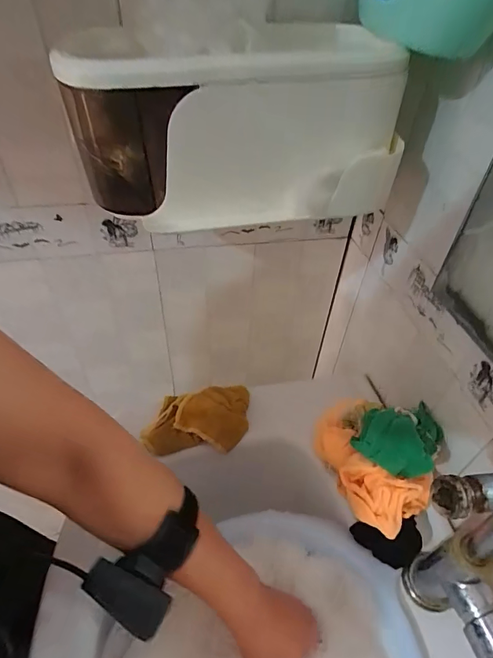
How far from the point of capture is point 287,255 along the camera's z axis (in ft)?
2.035

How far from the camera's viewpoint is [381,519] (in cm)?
40.1

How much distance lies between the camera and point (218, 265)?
0.605 meters

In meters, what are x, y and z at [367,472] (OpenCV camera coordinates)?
(0.137, 0.161, 0.434)

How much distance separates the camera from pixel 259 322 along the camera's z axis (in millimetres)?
686

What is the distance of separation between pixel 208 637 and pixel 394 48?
0.565m

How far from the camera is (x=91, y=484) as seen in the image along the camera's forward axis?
309 mm

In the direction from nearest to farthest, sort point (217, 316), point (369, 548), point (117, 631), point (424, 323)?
point (117, 631), point (369, 548), point (424, 323), point (217, 316)

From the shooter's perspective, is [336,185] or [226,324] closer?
[336,185]

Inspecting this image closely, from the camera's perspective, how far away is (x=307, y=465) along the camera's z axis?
0.511m

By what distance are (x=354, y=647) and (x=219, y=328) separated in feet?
1.562

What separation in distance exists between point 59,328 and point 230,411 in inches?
11.67

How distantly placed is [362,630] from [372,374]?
0.336m

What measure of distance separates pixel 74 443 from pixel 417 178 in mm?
441

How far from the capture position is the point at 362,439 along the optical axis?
16.84 inches

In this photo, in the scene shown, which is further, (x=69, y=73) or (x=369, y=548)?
(x=369, y=548)

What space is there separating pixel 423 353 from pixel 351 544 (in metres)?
0.244

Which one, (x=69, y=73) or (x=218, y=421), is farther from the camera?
(x=218, y=421)

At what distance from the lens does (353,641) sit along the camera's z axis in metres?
0.373

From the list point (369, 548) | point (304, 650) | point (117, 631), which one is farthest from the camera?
point (369, 548)

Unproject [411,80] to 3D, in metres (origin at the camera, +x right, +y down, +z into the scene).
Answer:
(0.151, -0.226, 0.366)

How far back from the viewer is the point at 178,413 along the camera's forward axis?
1.730 ft

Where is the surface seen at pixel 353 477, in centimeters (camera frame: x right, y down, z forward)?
(12.4, 17.1, 44.3)
